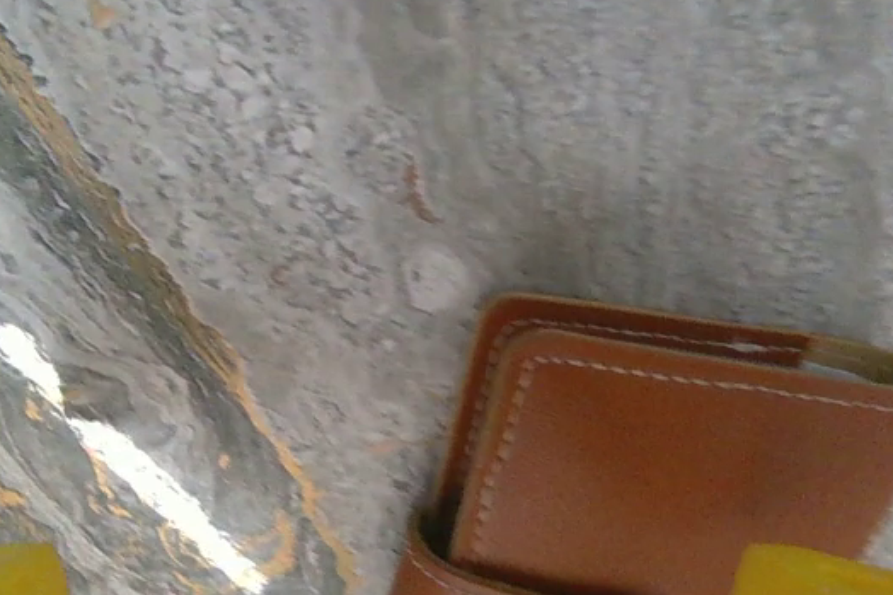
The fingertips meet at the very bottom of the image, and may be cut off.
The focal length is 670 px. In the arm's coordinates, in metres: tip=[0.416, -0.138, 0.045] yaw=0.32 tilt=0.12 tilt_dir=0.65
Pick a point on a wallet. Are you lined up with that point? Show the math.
Wallet: at (631, 444)
Where the gripper would land: (379, 463)
Gap right in the picture ≈ 0.034 m
Gap up in the picture ≈ 0.015 m
Picture right, in the arm's axes = (cos(yaw), sin(yaw)) = (cos(0.32), sin(0.32)) = (0.949, 0.315)
Picture up, in the arm's axes = (-sin(yaw), cos(yaw)) = (-0.315, 0.949)
Move = gap right × picture right + gap up × picture up = 0.034 × (0.949, 0.315) + 0.015 × (-0.315, 0.949) = (0.028, 0.025) m
Goal = tip + move = (0.416, -0.138) + (0.028, 0.025) = (0.444, -0.113) m
Distance to move = √(0.028² + 0.025²) = 0.038 m
Lined up (within 0.02 m)? 0.038 ≥ 0.02, so no
